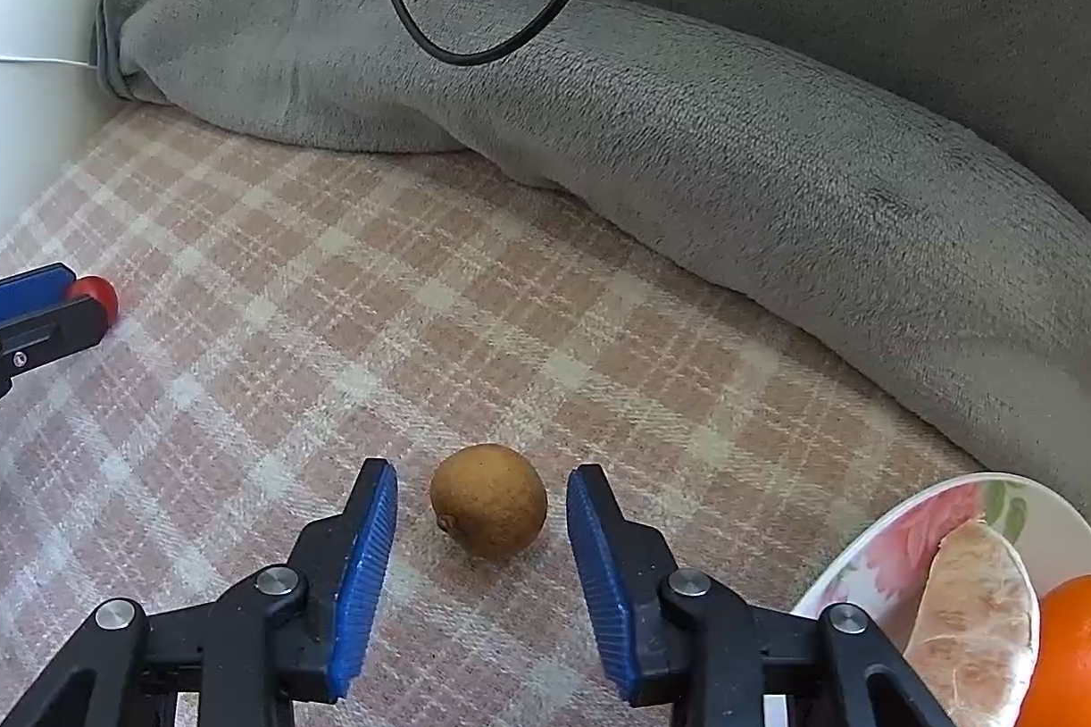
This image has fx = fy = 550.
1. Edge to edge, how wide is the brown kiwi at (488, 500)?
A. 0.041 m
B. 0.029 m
B. 0.029 m
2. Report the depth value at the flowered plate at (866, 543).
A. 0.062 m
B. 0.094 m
B. 0.094 m
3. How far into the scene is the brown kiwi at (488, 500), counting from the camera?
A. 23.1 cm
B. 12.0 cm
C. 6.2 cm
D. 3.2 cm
B. 12.0 cm
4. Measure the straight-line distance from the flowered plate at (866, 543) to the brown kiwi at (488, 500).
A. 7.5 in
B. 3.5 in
B. 3.5 in
